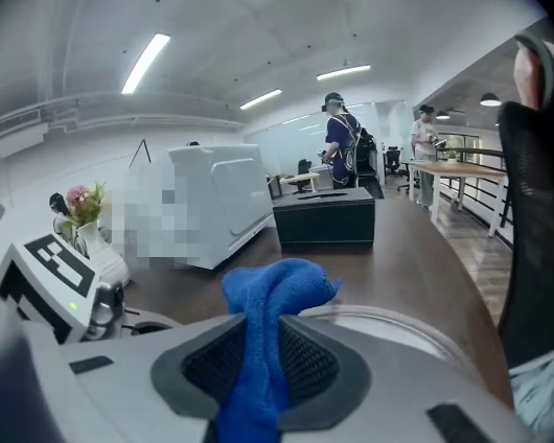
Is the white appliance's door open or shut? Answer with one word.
Shut
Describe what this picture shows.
A gripper holds a blue cloth over a brown table with a white appliance, a black box and a vase of flowers, while two people stand in the office behind.
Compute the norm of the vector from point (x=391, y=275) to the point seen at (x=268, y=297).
214 mm
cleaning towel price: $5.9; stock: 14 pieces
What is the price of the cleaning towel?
The cleaning towel costs $5.9.
